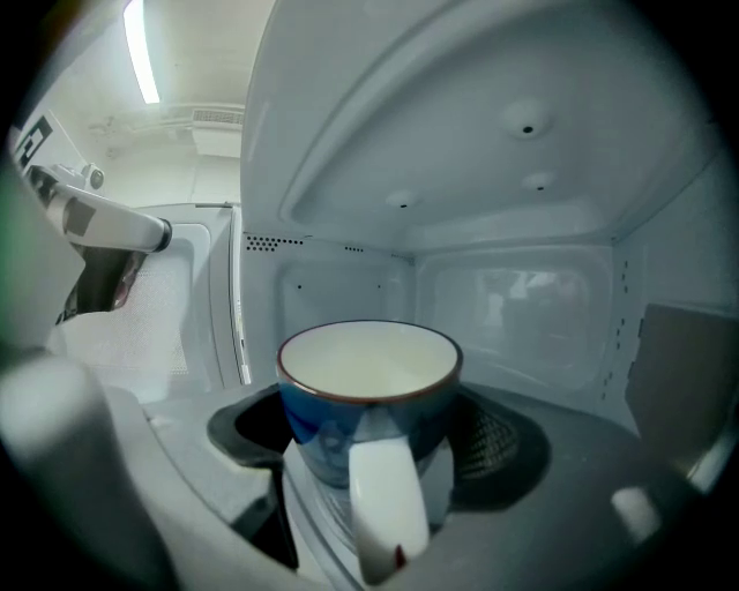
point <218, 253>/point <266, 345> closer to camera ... point <218, 253>
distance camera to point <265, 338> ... 7.3 inches
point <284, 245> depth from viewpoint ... 7.4 inches
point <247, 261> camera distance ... 6.4 inches
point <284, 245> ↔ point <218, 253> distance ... 2.9 inches
